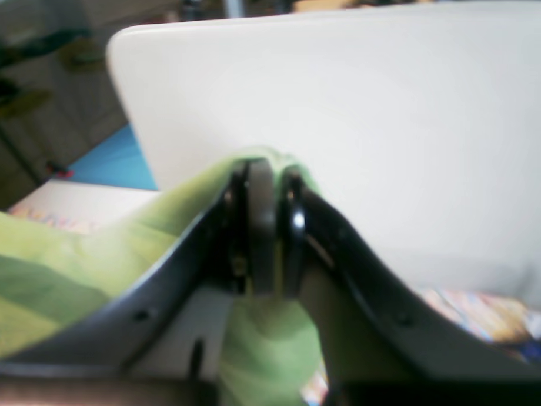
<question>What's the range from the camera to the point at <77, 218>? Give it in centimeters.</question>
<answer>92.1 centimeters</answer>
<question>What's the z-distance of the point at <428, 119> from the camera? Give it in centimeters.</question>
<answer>39.1 centimeters</answer>
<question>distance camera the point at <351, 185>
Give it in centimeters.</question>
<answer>48.4 centimeters</answer>
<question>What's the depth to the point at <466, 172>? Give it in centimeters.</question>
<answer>42.3 centimeters</answer>
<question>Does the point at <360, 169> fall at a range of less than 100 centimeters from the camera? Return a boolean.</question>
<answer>true</answer>
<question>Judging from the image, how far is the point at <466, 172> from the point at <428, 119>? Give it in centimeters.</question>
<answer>9.6 centimeters</answer>
